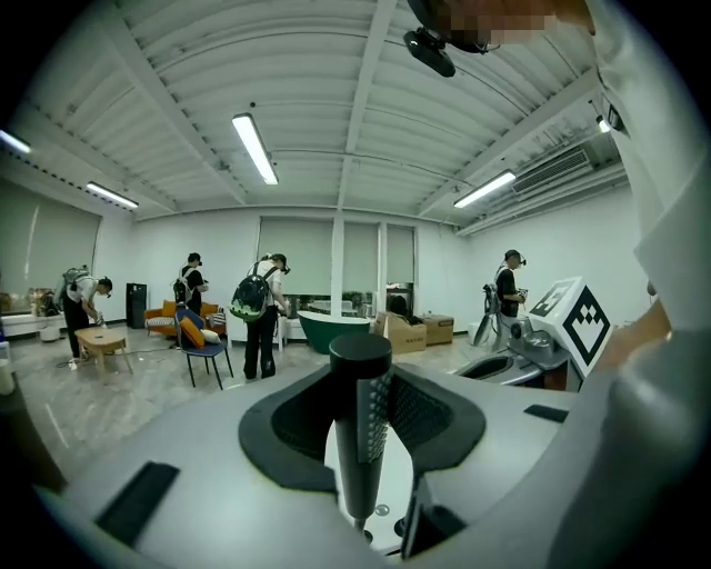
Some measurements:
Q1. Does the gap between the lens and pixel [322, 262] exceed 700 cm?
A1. no

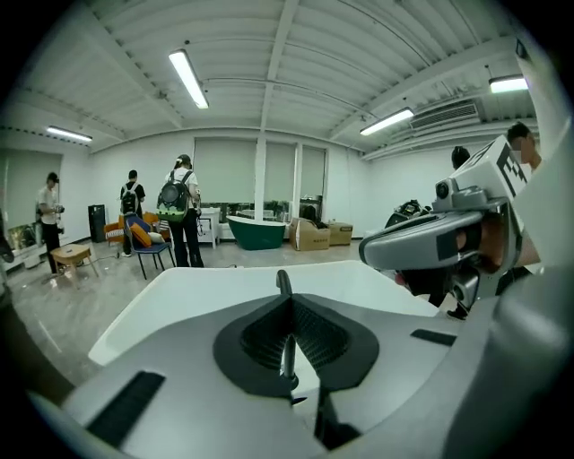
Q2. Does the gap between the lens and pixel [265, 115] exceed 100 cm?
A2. yes

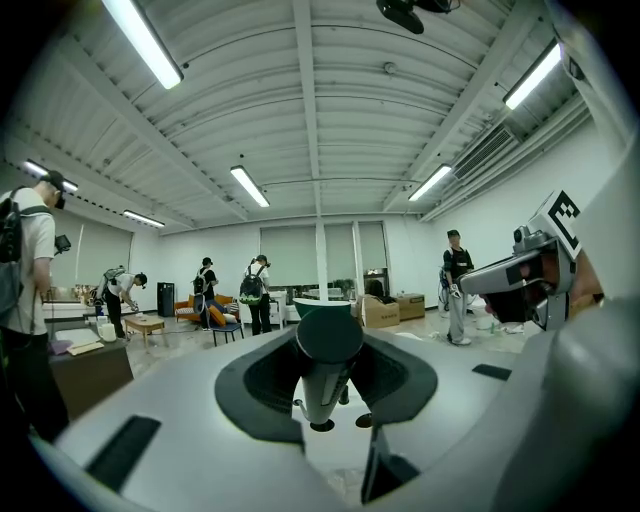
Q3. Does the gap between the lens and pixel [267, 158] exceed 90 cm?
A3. yes

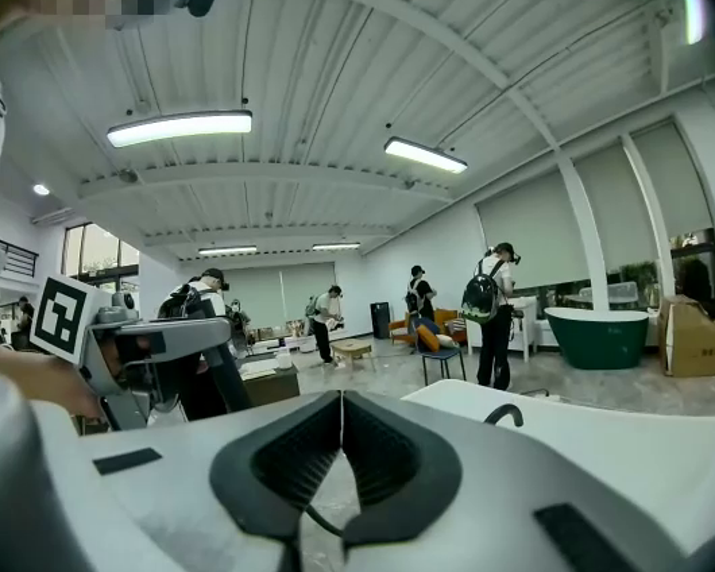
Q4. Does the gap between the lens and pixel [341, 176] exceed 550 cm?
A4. no

